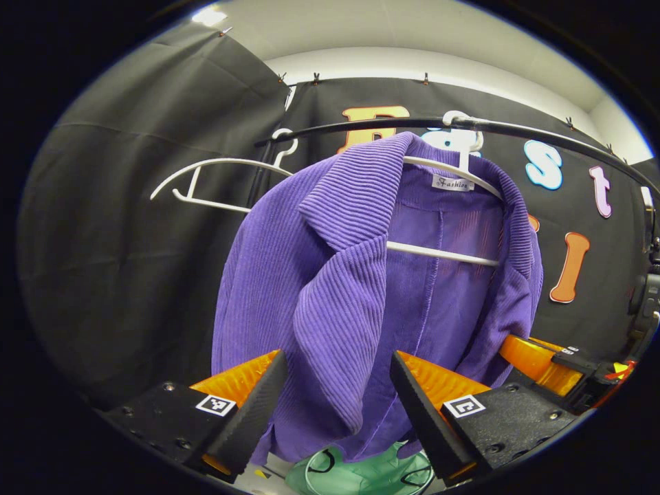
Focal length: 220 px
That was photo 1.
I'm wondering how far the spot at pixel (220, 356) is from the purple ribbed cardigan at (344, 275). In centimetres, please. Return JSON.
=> {"value_cm": 15.7}
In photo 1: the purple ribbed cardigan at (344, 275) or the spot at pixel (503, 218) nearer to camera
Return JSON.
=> {"value": "purple ribbed cardigan at (344, 275)"}
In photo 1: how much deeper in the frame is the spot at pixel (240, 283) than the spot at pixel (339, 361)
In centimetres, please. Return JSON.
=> {"value_cm": 3.6}
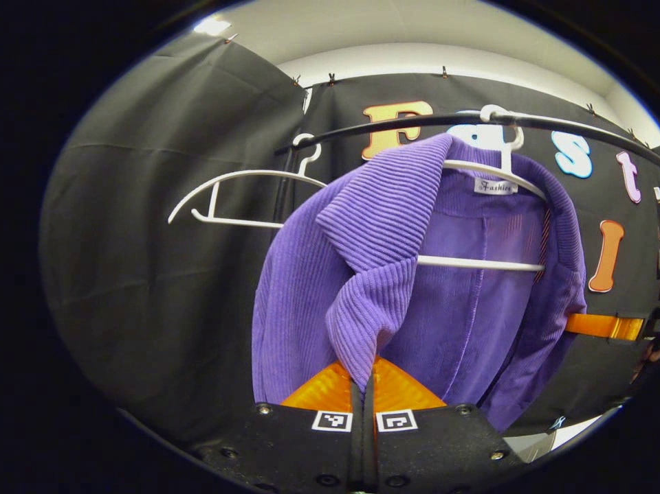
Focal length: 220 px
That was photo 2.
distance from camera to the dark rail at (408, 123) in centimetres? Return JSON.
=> {"value_cm": 21.6}
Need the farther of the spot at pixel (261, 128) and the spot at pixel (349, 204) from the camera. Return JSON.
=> {"value": "spot at pixel (261, 128)"}
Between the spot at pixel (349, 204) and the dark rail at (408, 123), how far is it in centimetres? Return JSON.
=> {"value_cm": 18.9}
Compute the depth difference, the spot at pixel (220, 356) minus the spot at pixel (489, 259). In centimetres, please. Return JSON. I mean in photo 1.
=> {"value_cm": -2.6}
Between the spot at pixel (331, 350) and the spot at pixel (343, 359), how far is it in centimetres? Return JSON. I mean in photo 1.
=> {"value_cm": 1.1}
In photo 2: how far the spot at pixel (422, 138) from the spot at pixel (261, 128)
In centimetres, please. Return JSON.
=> {"value_cm": 61.4}
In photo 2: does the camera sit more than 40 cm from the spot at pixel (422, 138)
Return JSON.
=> {"value": true}
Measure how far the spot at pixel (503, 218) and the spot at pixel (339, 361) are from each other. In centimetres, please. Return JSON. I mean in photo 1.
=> {"value_cm": 23.0}
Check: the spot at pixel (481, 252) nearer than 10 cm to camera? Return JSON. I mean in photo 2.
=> {"value": false}
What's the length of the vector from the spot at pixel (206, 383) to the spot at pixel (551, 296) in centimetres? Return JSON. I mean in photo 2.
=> {"value_cm": 92.9}
